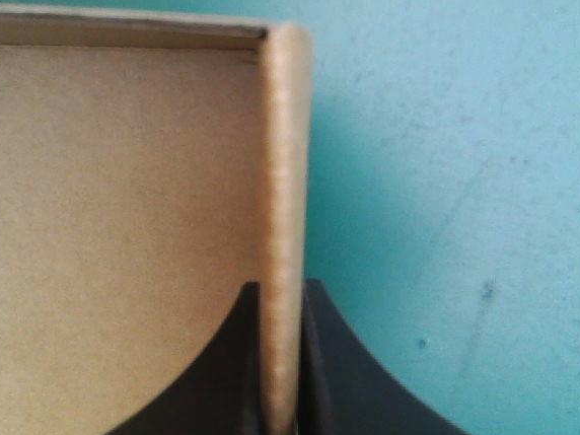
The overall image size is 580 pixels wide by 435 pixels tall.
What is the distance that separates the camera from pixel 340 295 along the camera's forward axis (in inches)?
9.46

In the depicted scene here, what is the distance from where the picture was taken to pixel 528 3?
211mm

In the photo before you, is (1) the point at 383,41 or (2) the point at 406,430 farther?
(1) the point at 383,41

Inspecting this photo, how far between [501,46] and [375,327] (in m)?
0.137

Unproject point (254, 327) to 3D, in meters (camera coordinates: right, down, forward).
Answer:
(-0.007, 0.021, 0.097)

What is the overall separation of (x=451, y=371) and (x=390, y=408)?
0.181m

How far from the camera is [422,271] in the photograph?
0.234 meters

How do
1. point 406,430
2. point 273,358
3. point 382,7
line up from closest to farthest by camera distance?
point 406,430
point 273,358
point 382,7

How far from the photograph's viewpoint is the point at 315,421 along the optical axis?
68mm

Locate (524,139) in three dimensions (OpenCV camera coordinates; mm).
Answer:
(101, -34, 219)

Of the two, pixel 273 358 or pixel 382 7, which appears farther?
pixel 382 7

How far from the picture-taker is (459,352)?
23.6cm

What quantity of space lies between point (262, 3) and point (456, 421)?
0.211 m

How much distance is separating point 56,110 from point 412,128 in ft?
0.479

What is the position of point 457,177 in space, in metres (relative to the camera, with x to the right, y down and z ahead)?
(0.075, -0.018, 0.225)

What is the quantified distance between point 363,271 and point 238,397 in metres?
0.168

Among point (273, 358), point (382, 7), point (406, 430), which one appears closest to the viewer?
point (406, 430)

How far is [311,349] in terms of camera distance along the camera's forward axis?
9.0 cm

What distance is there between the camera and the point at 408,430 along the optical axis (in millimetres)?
67

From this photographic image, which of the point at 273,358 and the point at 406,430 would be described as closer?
the point at 406,430

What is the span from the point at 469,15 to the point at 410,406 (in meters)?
0.190

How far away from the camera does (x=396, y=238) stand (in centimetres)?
23.3

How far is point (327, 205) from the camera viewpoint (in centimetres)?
23.5
